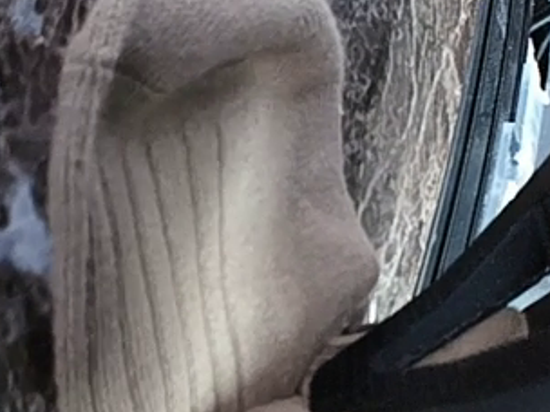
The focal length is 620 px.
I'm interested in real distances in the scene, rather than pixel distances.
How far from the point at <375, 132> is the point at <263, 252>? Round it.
The Euclidean distance from the point at <263, 252> to the point at <375, 132> measures 6 cm.
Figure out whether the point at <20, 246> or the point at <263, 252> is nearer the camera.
Looking at the point at <263, 252> and the point at <20, 246>, what sits nearer the lens is the point at <20, 246>.
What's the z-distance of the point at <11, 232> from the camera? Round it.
Judging by eye, the point at <11, 232> is 7 cm from the camera.
